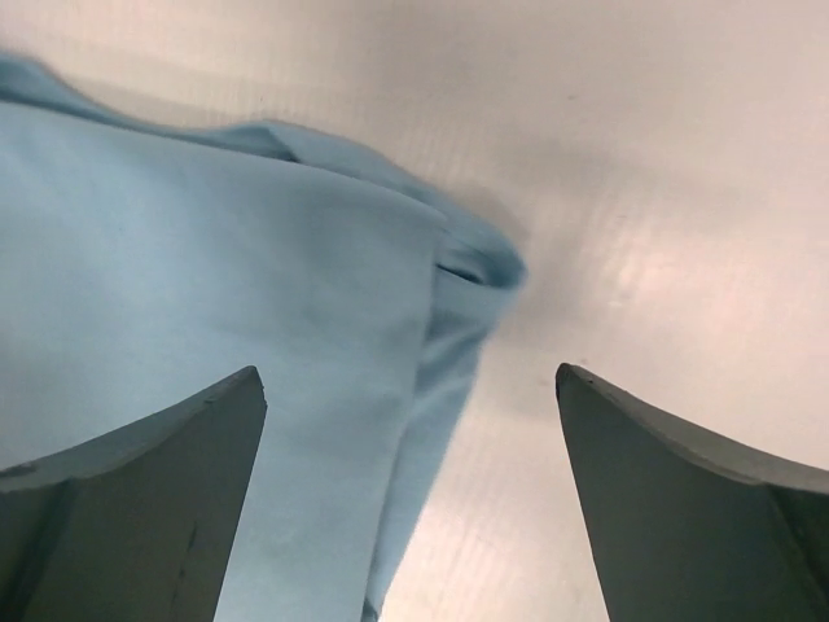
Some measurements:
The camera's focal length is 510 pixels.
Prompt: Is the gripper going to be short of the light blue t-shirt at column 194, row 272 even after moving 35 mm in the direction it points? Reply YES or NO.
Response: YES

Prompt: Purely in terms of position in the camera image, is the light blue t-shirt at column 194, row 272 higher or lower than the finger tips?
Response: Higher

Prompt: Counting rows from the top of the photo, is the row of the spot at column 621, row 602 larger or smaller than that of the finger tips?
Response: Larger

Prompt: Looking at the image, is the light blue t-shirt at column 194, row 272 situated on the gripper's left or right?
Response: Left

